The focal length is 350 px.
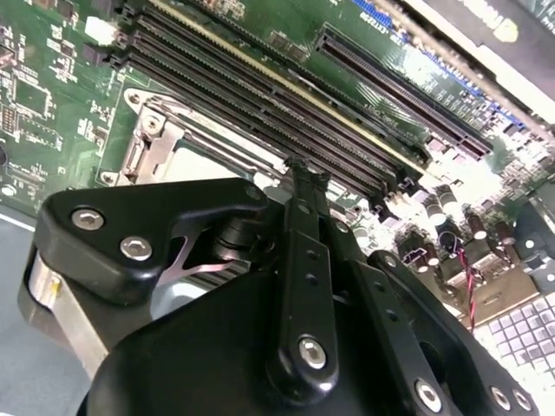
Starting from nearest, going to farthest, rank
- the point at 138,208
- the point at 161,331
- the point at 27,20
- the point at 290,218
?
the point at 161,331, the point at 138,208, the point at 290,218, the point at 27,20

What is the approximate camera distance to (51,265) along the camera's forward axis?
0.071 metres

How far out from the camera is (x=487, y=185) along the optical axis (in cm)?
17.1

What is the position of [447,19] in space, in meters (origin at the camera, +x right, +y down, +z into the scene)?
(0.034, -0.037, 0.067)

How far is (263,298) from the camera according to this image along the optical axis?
0.079m

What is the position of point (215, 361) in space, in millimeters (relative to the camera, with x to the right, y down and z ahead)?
(-11, 27, 60)

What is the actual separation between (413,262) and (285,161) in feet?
0.316

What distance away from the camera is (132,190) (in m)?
0.086

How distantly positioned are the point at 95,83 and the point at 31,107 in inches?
1.60

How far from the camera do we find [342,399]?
0.064 metres

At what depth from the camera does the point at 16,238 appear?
20.9cm

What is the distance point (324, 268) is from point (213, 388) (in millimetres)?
42

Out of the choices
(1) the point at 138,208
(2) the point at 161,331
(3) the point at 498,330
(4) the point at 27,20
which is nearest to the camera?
(2) the point at 161,331

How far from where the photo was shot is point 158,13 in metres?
0.131

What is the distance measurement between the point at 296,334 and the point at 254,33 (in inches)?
4.67

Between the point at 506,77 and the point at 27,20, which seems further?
the point at 27,20

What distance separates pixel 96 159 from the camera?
0.185 metres

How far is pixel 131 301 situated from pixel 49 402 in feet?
0.486

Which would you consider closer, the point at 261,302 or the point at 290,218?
the point at 261,302

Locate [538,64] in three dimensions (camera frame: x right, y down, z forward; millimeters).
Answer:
(55, -29, 71)

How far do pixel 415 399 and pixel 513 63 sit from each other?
0.070 m

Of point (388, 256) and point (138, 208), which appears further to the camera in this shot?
point (388, 256)

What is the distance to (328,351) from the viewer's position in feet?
0.210
